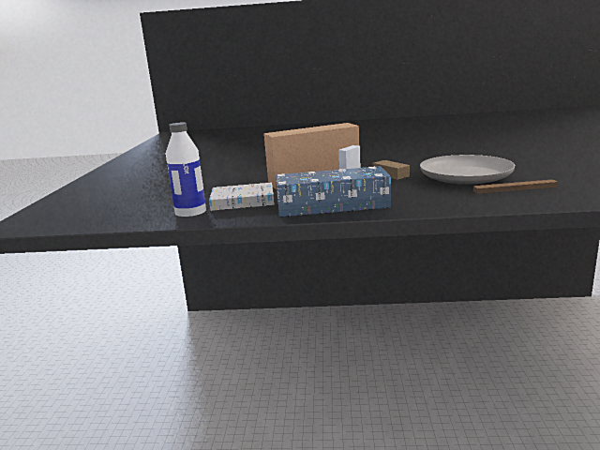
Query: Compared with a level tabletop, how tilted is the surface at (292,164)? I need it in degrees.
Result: Approximately 90°
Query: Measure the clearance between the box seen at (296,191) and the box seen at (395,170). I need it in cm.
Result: Approximately 11.5 centimetres
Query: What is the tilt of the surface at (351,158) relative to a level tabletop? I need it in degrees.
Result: Approximately 90°
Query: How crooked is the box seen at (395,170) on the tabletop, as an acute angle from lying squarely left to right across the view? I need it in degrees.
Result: Approximately 56°
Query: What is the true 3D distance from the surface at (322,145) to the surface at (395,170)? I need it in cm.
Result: Approximately 16.3 centimetres
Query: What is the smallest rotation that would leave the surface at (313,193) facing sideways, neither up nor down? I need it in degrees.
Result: Approximately 0°
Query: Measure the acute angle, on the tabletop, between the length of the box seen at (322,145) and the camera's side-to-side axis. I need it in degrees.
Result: Approximately 20°
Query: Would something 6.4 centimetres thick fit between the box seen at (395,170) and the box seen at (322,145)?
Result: No
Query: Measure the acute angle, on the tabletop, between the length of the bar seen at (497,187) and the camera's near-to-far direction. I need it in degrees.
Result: Approximately 88°
